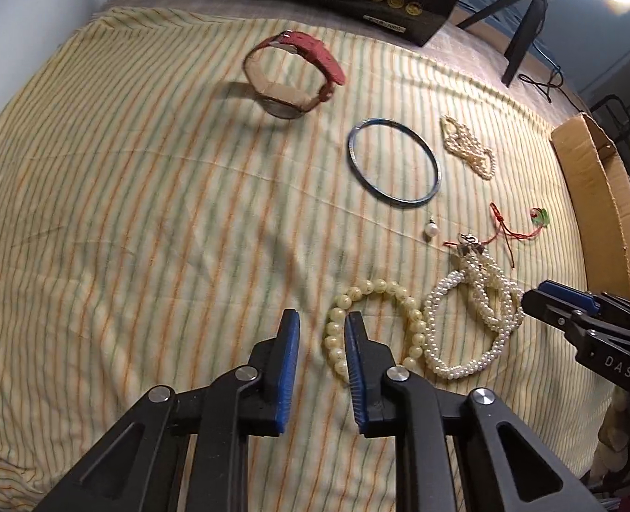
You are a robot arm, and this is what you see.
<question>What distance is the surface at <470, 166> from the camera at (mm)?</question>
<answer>199 millimetres</answer>
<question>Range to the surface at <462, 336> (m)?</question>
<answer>0.163 metres</answer>
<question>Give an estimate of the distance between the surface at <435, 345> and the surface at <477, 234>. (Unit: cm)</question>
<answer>8.7 centimetres</answer>
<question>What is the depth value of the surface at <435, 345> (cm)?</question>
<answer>15.5 centimetres</answer>
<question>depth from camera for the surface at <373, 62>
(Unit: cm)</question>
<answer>20.2 centimetres</answer>
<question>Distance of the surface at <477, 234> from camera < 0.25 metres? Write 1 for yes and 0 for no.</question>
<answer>1</answer>
